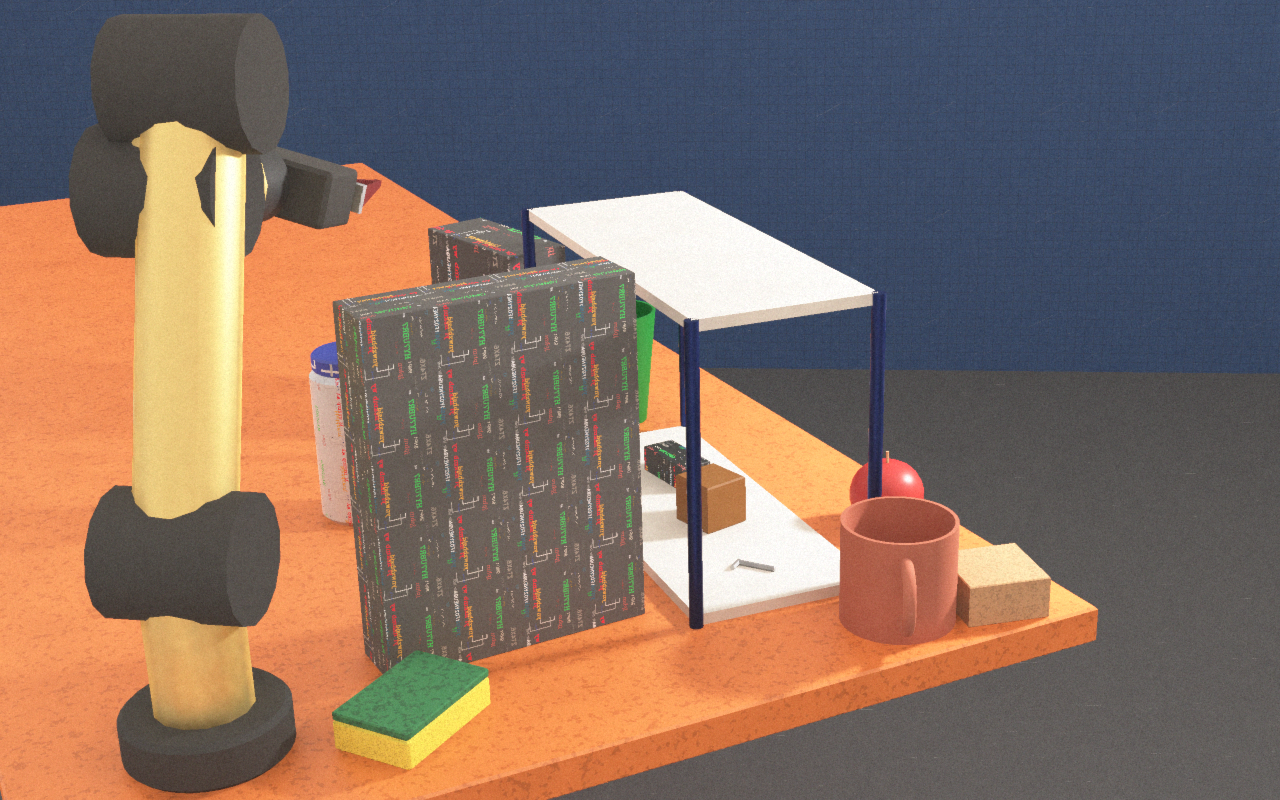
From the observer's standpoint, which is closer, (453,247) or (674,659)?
(674,659)

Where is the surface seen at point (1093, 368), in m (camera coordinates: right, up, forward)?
(1.224, 0.085, 4.573)

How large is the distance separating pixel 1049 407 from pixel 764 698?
328.8cm

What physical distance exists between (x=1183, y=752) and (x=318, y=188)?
6.865 ft

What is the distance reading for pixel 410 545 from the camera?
1197 millimetres

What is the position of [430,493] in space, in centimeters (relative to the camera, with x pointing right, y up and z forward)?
(-14.7, -6.6, 119.2)

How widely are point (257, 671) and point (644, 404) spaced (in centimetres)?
61.8

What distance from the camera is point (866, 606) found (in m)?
1.258

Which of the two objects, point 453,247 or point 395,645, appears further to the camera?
point 453,247

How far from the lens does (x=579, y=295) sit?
1.204 metres

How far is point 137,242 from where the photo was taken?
3.523 ft

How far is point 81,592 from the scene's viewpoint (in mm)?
1378

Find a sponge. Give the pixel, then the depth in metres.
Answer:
(411, 709), 1.133 metres

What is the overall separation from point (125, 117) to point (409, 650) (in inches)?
16.64

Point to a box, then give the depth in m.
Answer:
(493, 459), 1.209 m

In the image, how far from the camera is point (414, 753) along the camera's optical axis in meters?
1.114

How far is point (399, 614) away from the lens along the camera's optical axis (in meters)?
1.209

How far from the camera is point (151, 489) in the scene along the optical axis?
41.94 inches

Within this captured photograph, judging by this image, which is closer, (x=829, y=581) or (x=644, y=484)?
(x=829, y=581)
